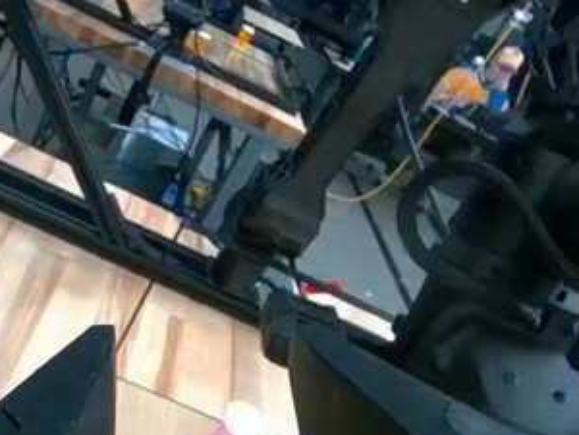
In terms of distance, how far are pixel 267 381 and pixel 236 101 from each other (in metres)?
1.12

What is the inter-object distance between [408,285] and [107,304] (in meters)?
3.12

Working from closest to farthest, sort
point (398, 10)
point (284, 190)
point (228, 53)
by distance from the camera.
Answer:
point (398, 10) → point (284, 190) → point (228, 53)

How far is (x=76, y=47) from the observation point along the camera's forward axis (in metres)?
1.53

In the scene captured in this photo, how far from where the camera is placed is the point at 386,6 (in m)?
0.52

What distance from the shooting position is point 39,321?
50.5 centimetres

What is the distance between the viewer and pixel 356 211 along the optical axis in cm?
427.2

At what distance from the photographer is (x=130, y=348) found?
54.1cm

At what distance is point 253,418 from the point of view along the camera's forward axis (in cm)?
38.1

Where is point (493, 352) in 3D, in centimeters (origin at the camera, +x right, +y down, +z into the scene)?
(8.0, 5.5, 27.4)

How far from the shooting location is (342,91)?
0.57 m

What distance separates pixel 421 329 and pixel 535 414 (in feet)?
0.21

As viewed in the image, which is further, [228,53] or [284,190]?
[228,53]

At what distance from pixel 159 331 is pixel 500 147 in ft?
1.26

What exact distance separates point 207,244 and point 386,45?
35.0cm

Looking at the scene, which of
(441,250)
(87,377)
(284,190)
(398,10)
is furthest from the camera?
(284,190)

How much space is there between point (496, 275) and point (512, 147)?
5.4cm

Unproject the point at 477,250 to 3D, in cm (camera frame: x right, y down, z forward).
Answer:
(7.7, 1.5, 28.9)

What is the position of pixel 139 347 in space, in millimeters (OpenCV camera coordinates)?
(-135, 117, 551)

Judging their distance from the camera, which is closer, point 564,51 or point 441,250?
point 564,51

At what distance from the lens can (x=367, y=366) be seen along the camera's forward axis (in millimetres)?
93

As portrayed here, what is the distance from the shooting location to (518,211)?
27.7 cm

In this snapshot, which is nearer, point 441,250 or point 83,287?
point 441,250
